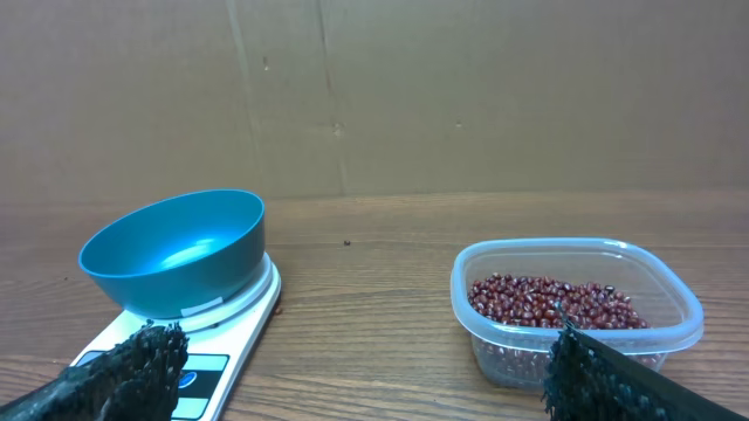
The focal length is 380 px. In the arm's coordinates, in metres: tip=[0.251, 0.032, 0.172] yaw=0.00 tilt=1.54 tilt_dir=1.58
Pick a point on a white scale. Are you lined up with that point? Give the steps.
White scale: at (222, 329)
Where the gripper would land if lowered vertically: below the picture
Error right in the picture ~ -0.154 m
Error up in the picture ~ 0.190 m
Picture right, in the arm's axes = (cos(yaw), sin(yaw)) = (cos(0.00), sin(0.00)) = (1.000, 0.000)
Picture up, in the arm's axes = (-sin(yaw), cos(yaw)) = (0.000, 1.000)
Move = error right * picture right + error up * picture up = -0.154 * (1.000, 0.000) + 0.190 * (0.000, 1.000) = (-0.154, 0.190) m
Target = tip + move = (0.251, 0.032) + (-0.154, 0.190) = (0.097, 0.222) m
Distance to move = sqrt((-0.154)**2 + 0.190**2) = 0.245 m
Lined up (within 0.02 m)? 0.245 >= 0.02, so no
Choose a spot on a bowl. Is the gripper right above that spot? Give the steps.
Bowl: at (162, 246)
Where the gripper would land if lowered vertically: below the picture
Error right in the picture ~ -0.253 m
Error up in the picture ~ 0.291 m
Picture right, in the arm's axes = (cos(yaw), sin(yaw)) = (cos(0.00), sin(0.00)) = (1.000, 0.000)
Picture up, in the arm's axes = (-sin(yaw), cos(yaw)) = (0.000, 1.000)
Move = error right * picture right + error up * picture up = -0.253 * (1.000, 0.000) + 0.291 * (0.000, 1.000) = (-0.253, 0.291) m
Target = tip + move = (0.251, 0.032) + (-0.253, 0.291) = (-0.002, 0.323) m
Distance to move = sqrt((-0.253)**2 + 0.291**2) = 0.386 m
Lined up (within 0.02 m)? 0.386 >= 0.02, so no
